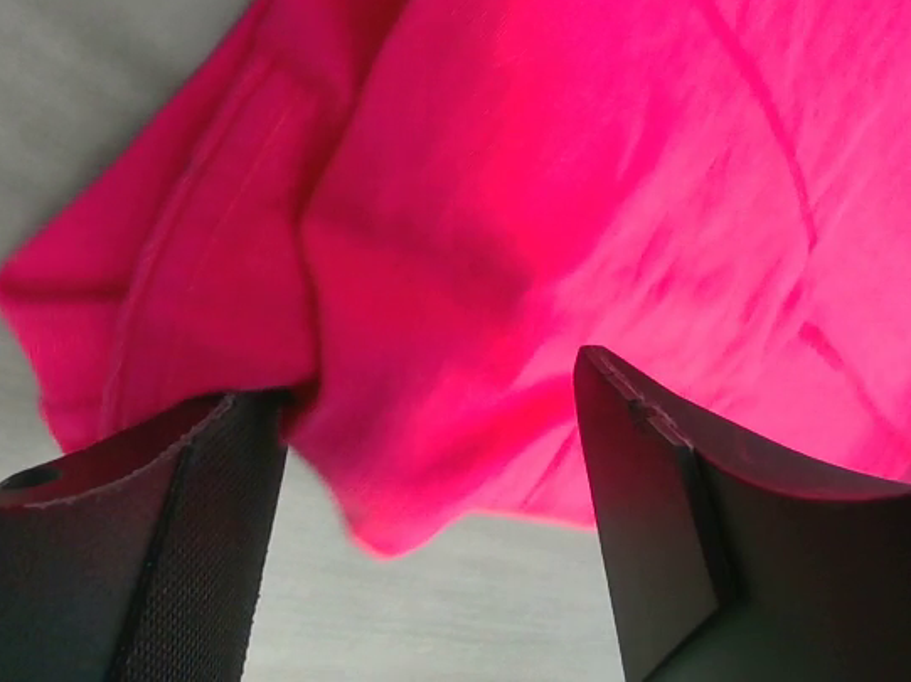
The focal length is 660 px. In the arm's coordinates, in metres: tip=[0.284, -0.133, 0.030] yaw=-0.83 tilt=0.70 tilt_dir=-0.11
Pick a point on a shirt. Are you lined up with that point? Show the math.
Shirt: pixel (470, 260)
Spot straight below the gripper: (439, 362)
Gap right in the image ≈ 0.015 m
Gap up in the image ≈ 0.019 m
Image right, in the arm's axes = (cos(yaw), sin(yaw)) = (cos(-0.83), sin(-0.83)) = (0.675, -0.738)
Image up, in the arm's axes = (-sin(yaw), cos(yaw)) = (0.738, 0.675)
Move = gap right * image right + gap up * image up = 0.015 * (0.675, -0.738) + 0.019 * (0.738, 0.675) = (0.024, 0.002) m
Goal = tip + move = (0.284, -0.133) + (0.024, 0.002) = (0.308, -0.131) m
Length of the move = sqrt(0.024^2 + 0.002^2) = 0.024 m
Lined up (within 0.02 m)? 0.024 >= 0.02, so no
